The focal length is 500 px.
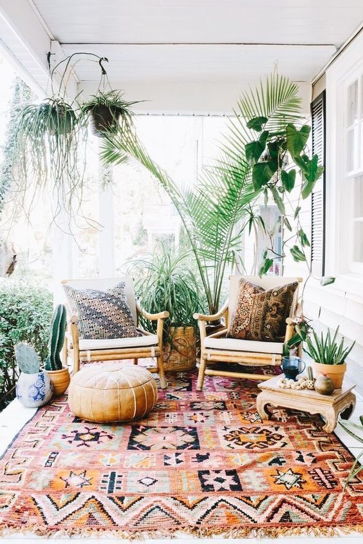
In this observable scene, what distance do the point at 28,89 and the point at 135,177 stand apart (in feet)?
5.25

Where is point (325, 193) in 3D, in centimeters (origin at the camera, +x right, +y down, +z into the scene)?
(121, -66, 420)

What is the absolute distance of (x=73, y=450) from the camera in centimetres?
269

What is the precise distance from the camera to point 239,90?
480 cm

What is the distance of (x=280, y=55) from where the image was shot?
4105mm

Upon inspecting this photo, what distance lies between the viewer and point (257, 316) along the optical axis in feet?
12.3

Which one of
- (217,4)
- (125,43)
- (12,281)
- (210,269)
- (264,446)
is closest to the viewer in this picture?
(264,446)

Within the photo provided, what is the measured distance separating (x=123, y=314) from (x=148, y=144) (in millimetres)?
3312

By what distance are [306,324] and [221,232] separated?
1.15 metres

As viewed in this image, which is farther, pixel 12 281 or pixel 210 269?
pixel 210 269

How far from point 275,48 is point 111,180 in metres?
1.76

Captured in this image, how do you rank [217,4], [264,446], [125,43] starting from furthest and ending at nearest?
[125,43] > [217,4] > [264,446]

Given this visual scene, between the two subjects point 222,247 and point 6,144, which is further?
point 6,144

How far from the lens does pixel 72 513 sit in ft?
6.71

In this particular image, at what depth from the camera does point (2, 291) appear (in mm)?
4180

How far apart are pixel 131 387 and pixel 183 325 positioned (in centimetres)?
129

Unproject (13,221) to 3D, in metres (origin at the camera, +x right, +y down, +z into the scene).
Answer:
(-0.99, -0.30, 2.96)

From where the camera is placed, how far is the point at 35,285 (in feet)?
15.5

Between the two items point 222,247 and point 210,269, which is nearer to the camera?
point 222,247

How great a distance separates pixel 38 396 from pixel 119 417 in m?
0.66

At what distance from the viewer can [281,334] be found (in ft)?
12.5

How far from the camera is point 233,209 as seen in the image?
13.9ft

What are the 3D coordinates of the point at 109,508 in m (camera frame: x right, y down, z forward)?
(-0.30, 0.98, 2.09)
